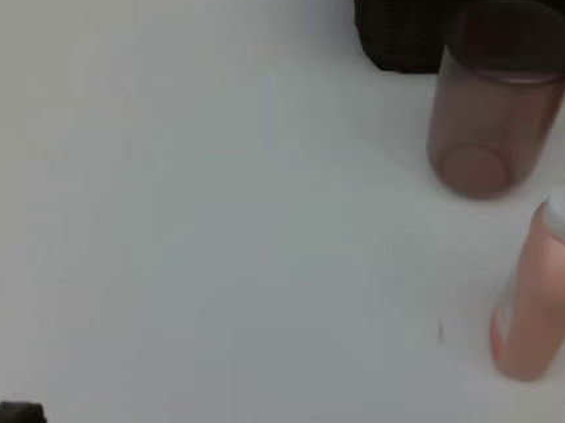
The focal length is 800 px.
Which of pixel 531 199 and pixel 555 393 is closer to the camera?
pixel 555 393

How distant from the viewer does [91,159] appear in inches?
19.26

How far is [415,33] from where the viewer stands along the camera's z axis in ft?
1.658

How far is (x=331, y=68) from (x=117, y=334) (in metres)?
0.231

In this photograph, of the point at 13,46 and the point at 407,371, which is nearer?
the point at 407,371

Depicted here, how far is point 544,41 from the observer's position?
0.405 m

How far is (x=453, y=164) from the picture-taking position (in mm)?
456

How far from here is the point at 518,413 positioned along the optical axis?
393 millimetres

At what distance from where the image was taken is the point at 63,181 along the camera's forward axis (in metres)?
0.479

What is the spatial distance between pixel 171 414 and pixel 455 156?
20.8 cm

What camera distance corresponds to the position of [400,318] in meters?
0.425

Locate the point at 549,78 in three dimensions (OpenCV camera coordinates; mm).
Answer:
(129, -65, 392)

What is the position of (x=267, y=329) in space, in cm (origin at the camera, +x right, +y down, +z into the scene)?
(-0.8, 6.2, 42.1)

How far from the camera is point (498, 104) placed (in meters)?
0.404

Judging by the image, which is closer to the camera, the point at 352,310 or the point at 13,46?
the point at 352,310

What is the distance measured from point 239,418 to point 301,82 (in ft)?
0.767

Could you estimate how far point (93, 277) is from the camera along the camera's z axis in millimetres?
439

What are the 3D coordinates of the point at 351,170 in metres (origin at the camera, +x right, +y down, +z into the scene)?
(0.042, -0.025, 0.484)

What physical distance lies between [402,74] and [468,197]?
0.108 metres

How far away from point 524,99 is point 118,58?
27.5 cm

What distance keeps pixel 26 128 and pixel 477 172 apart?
0.277 metres
